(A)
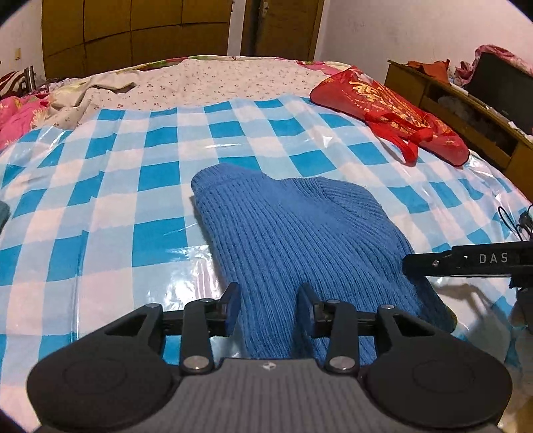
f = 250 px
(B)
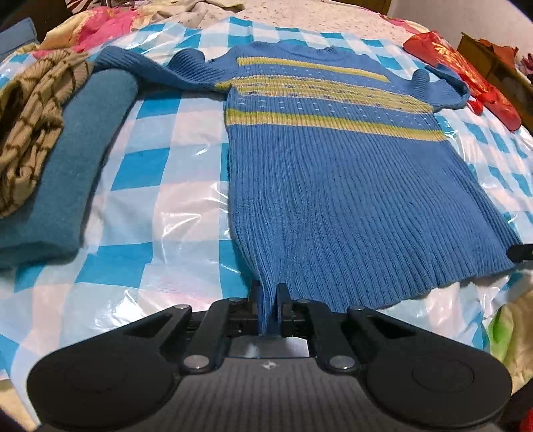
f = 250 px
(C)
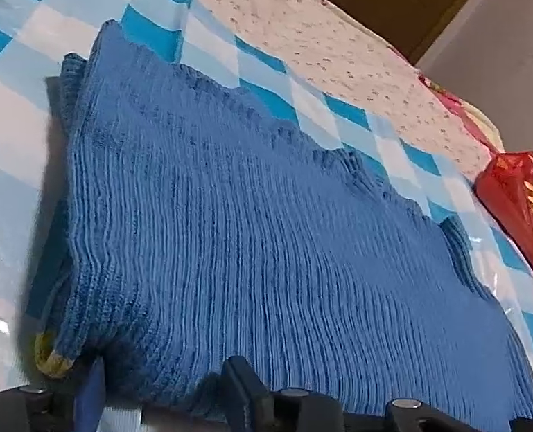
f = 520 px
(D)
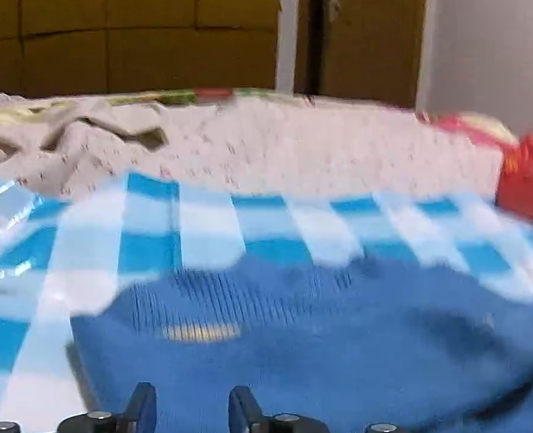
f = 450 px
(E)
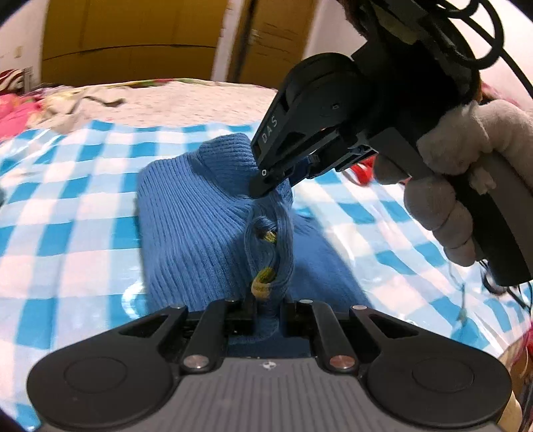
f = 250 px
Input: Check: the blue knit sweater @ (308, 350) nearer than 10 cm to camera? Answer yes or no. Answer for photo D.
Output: No.
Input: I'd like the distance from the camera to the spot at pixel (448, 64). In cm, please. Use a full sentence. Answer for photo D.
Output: Measured from the camera, the spot at pixel (448, 64) is 278.7 cm away.
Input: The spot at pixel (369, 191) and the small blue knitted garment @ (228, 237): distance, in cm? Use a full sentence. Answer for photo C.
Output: The distance of the spot at pixel (369, 191) from the small blue knitted garment @ (228, 237) is about 18.2 cm.
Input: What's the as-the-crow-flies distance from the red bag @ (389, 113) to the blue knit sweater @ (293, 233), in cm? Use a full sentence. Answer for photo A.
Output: Measured point to point, the red bag @ (389, 113) and the blue knit sweater @ (293, 233) are 48.5 cm apart.
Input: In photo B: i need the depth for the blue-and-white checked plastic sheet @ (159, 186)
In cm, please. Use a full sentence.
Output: The distance between the lens and the blue-and-white checked plastic sheet @ (159, 186) is 20.8 cm.
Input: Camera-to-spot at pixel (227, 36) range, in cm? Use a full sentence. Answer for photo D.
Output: The camera sees the spot at pixel (227, 36) at a depth of 208.6 cm.
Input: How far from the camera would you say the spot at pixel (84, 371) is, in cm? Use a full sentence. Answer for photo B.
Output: The z-distance from the camera to the spot at pixel (84, 371) is 4.4 cm.
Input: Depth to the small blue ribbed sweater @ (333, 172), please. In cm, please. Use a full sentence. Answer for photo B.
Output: As far as I can tell, the small blue ribbed sweater @ (333, 172) is 22.6 cm from the camera.
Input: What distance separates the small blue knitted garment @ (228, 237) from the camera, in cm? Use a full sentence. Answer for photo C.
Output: The distance between the lens and the small blue knitted garment @ (228, 237) is 20.8 cm.
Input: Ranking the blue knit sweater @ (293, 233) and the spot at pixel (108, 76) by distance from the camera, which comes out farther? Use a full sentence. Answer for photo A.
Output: Measured from the camera, the farther of the blue knit sweater @ (293, 233) and the spot at pixel (108, 76) is the spot at pixel (108, 76).
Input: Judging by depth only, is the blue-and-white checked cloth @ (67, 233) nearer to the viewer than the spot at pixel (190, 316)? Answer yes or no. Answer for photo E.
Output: No.
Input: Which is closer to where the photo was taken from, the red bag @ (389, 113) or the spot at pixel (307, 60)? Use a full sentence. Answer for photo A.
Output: Depth-wise, of the red bag @ (389, 113) and the spot at pixel (307, 60), the nearer is the red bag @ (389, 113).
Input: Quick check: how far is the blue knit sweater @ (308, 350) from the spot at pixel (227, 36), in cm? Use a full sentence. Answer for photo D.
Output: The vector from the blue knit sweater @ (308, 350) to the spot at pixel (227, 36) has a length of 209.3 cm.
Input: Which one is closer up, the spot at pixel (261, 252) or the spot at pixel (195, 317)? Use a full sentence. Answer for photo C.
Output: From the camera's viewpoint, the closer of the spot at pixel (261, 252) and the spot at pixel (195, 317) is the spot at pixel (195, 317).
